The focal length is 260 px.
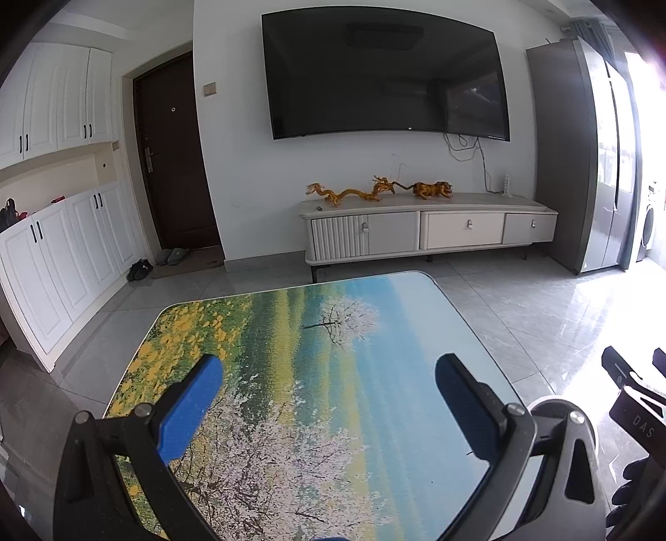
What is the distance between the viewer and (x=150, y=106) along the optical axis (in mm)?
1559

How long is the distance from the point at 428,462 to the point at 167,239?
8.941 feet

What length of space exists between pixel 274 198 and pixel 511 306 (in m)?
1.490

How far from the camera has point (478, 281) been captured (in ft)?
4.289

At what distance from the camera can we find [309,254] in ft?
4.555

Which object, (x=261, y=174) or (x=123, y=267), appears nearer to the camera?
(x=261, y=174)

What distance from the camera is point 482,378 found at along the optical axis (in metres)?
0.270

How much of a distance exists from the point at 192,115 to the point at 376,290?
2.297m

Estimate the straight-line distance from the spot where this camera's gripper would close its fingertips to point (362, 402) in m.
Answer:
0.183

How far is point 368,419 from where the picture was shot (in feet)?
0.826

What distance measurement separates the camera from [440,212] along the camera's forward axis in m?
1.302

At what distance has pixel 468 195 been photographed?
4.807ft

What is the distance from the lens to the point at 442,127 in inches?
49.63

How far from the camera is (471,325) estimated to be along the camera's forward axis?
3.300 ft

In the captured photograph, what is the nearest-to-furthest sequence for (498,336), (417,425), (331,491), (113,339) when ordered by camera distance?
1. (331,491)
2. (417,425)
3. (498,336)
4. (113,339)

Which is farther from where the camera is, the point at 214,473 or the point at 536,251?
the point at 536,251

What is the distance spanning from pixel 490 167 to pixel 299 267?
154.3 cm

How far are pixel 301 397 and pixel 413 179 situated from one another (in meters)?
1.522

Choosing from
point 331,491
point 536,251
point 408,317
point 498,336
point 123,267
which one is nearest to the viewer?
point 331,491

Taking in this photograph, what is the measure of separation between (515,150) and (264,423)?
2175mm

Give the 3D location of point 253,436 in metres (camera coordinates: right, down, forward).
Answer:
(-0.086, 0.176, 0.241)

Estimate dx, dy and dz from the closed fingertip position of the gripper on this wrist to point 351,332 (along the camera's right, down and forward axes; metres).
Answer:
(0.034, 0.044, 0.254)

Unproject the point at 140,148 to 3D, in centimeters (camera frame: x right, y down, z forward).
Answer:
(-185.6, -129.4, 174.4)

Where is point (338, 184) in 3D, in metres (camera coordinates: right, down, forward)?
(0.052, -0.575, 1.465)

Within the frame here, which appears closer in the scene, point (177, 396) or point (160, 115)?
point (177, 396)

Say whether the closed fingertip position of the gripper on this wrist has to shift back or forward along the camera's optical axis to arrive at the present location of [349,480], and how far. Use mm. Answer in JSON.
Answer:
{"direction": "forward", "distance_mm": 60}

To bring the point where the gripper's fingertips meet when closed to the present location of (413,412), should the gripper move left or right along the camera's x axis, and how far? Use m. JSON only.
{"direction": "right", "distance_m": 0.096}
